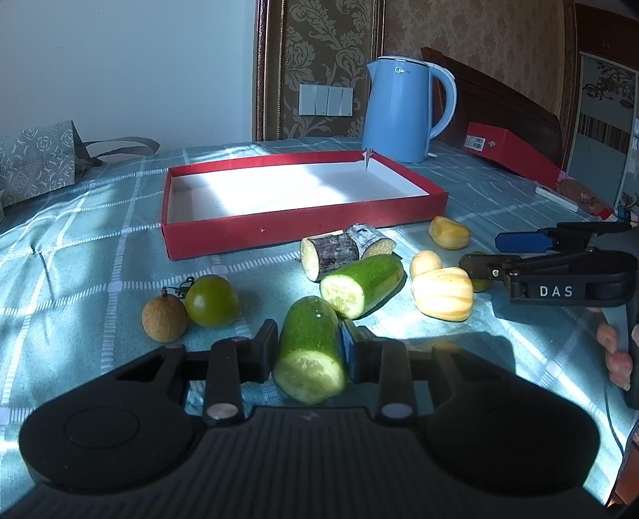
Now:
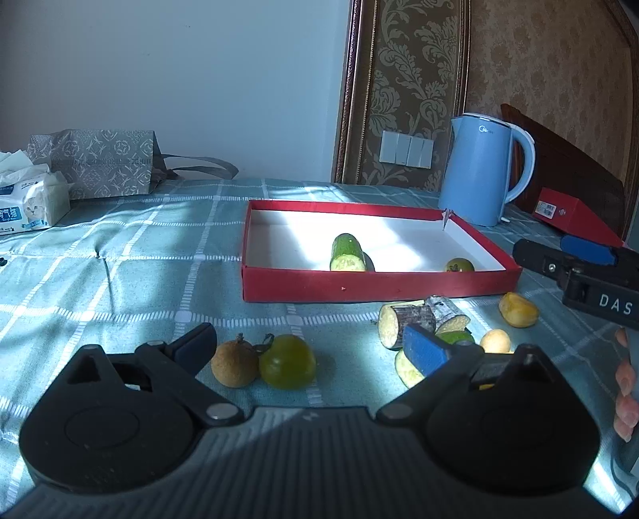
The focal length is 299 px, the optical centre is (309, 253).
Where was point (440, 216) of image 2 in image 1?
[361, 157]
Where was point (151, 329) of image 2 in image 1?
[87, 304]
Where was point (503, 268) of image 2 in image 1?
[429, 194]
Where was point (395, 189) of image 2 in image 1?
[317, 139]
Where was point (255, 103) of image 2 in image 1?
[169, 76]
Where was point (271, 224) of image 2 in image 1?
[193, 188]
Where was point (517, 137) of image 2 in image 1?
[436, 75]
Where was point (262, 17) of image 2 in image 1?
out of view
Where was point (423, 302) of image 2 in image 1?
[343, 231]
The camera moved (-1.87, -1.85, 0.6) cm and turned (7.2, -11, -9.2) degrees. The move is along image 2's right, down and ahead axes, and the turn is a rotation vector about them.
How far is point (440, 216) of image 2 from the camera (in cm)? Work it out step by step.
In image 1: (361, 157)
Lens distortion: too large to triangulate
Depth ≈ 45.1 cm
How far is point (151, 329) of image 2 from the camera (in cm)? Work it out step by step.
In image 1: (87, 304)
Lens distortion: too large to triangulate
Depth ≈ 19.4 cm
